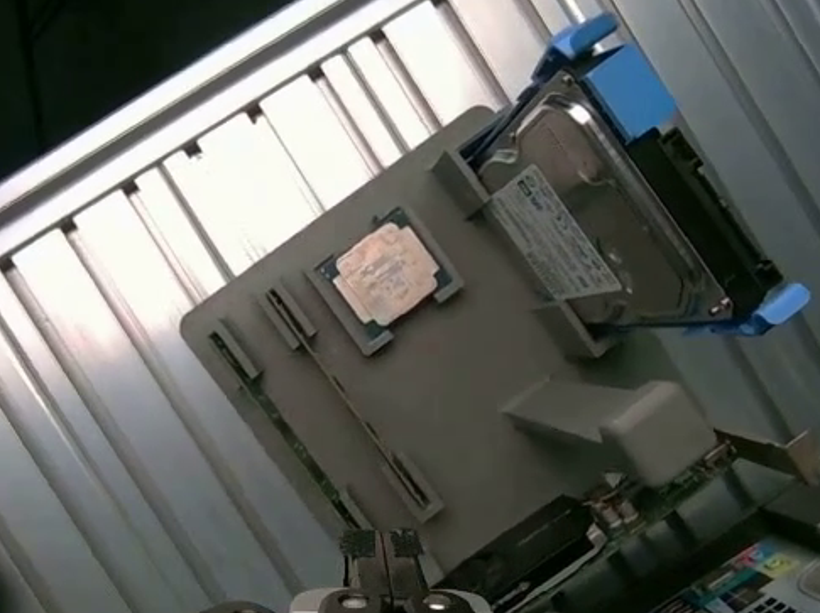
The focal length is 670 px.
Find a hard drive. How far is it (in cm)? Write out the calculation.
Pixel: (623, 230)
Endpoints: (531, 98), (689, 323)
Size in pixels = sqrt((689 - 531)^2 + (323 - 98)^2) = 275 px
Real size: about 10.0 cm
Distance = focal length * real size / size in pixels = 670 * 10.0 / 275 = 24.4 cm
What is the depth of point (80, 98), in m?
1.113
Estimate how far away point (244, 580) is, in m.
0.366
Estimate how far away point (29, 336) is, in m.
0.365
